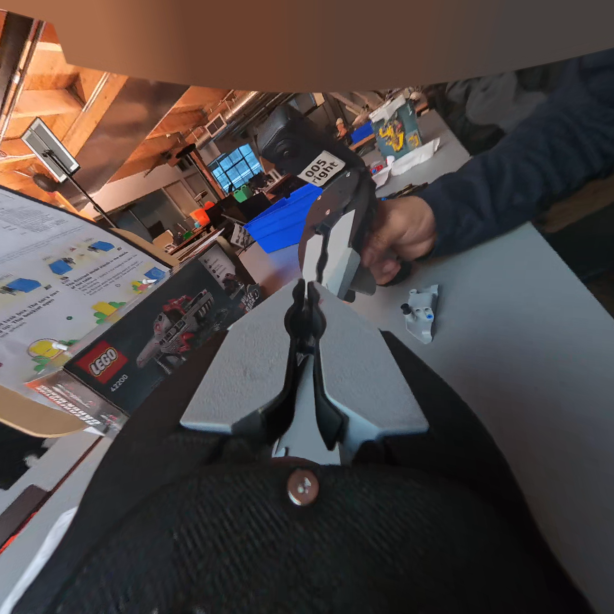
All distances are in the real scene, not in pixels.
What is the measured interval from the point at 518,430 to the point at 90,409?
0.350 meters

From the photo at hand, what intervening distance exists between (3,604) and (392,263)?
0.484 meters

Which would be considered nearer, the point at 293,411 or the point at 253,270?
the point at 293,411

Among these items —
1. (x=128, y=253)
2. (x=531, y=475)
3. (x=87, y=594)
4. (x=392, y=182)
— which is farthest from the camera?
(x=392, y=182)

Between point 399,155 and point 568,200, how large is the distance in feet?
1.996

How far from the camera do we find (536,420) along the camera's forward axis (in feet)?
0.475

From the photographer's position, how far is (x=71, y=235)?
1.461 ft

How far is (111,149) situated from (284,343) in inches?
245.66

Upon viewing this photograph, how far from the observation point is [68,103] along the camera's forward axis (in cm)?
386.6

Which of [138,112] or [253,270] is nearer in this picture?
[253,270]

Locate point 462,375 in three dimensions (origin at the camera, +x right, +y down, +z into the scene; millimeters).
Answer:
(112, 49, 186)

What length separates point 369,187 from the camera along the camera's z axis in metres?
0.219

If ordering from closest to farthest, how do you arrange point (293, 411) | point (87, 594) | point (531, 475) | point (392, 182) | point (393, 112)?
point (87, 594)
point (293, 411)
point (531, 475)
point (392, 182)
point (393, 112)

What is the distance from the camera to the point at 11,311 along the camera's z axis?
0.332m

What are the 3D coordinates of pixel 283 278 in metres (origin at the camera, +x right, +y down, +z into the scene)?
(-0.051, -0.060, 0.545)

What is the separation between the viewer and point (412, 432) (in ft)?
0.208

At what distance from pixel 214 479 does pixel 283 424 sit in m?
0.027

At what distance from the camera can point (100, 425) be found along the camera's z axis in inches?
10.79

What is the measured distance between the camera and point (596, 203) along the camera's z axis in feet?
1.115

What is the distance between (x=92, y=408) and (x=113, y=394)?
36 mm

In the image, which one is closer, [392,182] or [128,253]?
[128,253]

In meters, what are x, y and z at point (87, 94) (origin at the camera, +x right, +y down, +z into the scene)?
(-3.247, -3.144, 3.815)

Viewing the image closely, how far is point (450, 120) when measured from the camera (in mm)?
1100
